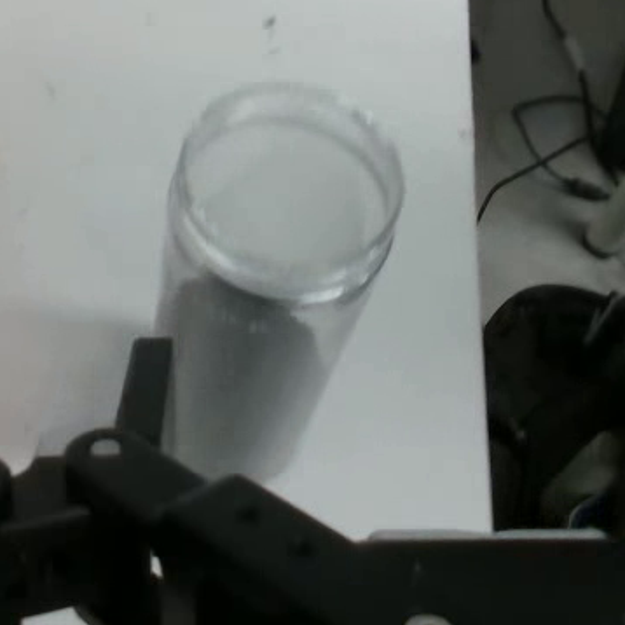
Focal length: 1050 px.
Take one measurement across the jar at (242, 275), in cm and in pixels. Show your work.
Real span ~ 6.1 cm
Opposite edges: (165, 250), (361, 315)
Apparent span = sqrt((361 - 165)**2 + (315 - 250)**2) = 206 px
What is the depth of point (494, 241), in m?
1.14
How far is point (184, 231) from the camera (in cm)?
28.2
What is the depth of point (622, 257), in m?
1.15
